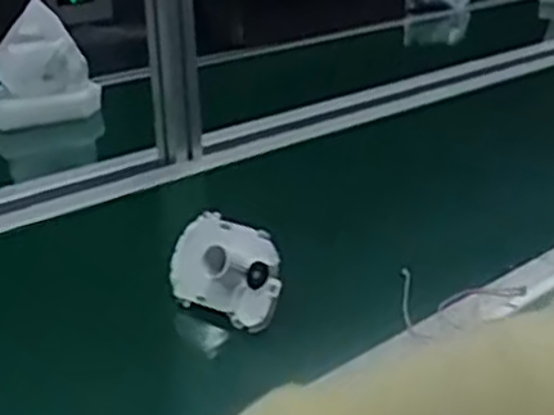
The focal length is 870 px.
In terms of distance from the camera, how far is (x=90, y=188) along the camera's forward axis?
3.096ft

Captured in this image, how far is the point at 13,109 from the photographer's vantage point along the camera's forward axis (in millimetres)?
1155

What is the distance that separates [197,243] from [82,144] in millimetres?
625

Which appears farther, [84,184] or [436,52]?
[436,52]

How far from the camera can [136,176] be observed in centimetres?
98.4

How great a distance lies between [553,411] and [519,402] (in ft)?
0.04

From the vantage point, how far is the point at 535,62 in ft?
5.01

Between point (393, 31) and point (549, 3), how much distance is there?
39.3 centimetres

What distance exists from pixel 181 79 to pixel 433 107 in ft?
1.68

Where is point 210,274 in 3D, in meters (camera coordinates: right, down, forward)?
(-0.048, 0.048, 0.626)

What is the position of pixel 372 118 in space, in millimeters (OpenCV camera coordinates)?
(136, -127, 1256)

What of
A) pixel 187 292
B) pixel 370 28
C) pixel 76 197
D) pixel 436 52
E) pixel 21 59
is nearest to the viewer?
pixel 187 292

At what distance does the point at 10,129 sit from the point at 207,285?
25.11 inches

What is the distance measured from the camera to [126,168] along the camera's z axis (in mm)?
988

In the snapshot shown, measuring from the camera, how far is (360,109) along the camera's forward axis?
4.209 ft

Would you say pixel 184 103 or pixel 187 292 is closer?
pixel 187 292

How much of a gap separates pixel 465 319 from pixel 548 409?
338 mm

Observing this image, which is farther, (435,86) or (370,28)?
(370,28)

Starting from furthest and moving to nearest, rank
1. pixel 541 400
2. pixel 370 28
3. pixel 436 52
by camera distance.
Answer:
pixel 436 52 > pixel 370 28 > pixel 541 400

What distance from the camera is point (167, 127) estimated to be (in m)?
0.98

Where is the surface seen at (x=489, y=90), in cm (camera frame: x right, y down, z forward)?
(34.4, -19.0, 143.3)

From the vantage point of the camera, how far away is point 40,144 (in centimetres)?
119.1

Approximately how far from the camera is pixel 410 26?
1916 mm
